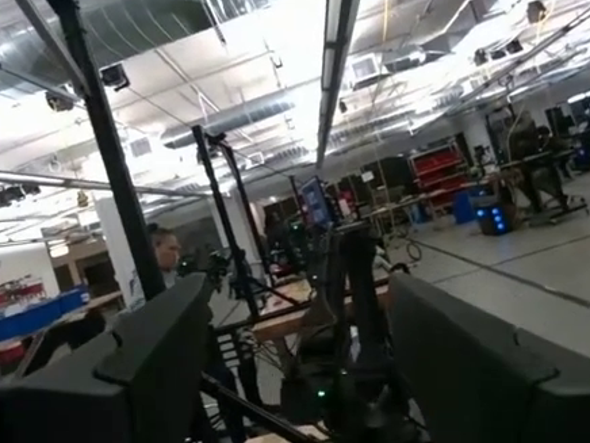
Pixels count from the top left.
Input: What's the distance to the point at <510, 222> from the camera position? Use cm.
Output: 573.5 cm
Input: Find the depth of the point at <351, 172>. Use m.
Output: 5.667 m
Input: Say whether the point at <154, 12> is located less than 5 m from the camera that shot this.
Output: yes
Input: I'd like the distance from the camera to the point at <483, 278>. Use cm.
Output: 431.5 cm
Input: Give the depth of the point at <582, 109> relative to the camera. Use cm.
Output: 553.4 cm
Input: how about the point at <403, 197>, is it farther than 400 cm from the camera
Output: yes
